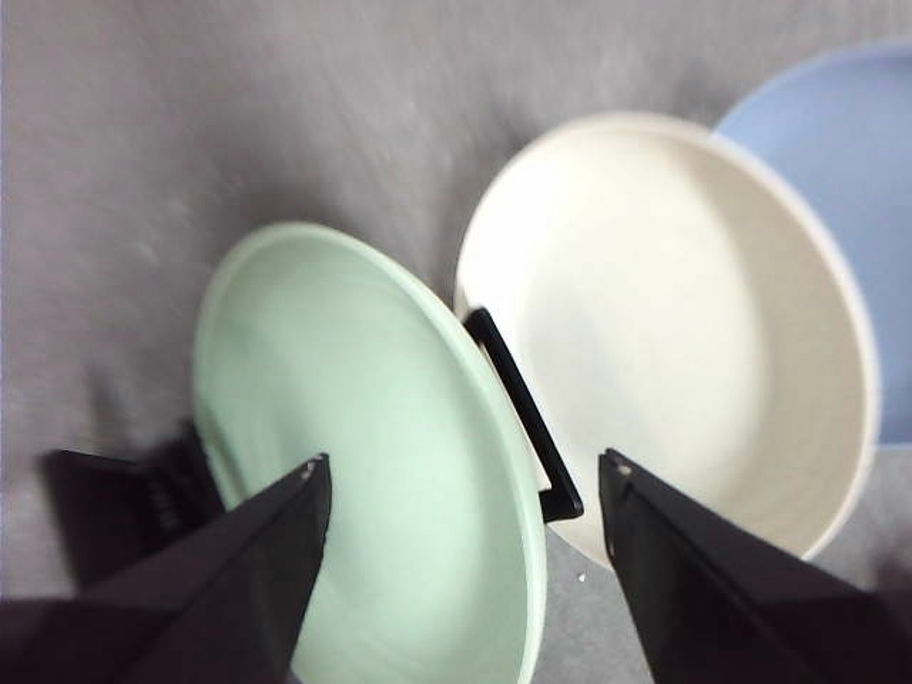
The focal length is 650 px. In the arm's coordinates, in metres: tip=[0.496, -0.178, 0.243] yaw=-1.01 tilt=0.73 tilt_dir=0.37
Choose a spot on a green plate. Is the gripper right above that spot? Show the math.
Green plate: pixel (328, 352)
Going straight down, the gripper lands at: (416, 523)
Gap right in the image ≈ -0.036 m
Gap up in the image ≈ 0.066 m
Image right, in the arm's axes = (cos(yaw), sin(yaw)) = (cos(-1.01), sin(-1.01)) = (0.532, -0.847)
Image up, in the arm's axes = (-sin(yaw), cos(yaw)) = (0.847, 0.532)
Move = gap right × image right + gap up × image up = -0.036 × (0.532, -0.847) + 0.066 × (0.847, 0.532) = (0.037, 0.066) m
Target = tip + move = (0.496, -0.178) + (0.037, 0.066) = (0.533, -0.112) m
Distance to move = √(0.037² + 0.066²) = 0.076 m
Lined up (within 0.02 m)? 0.076 ≥ 0.02, so no
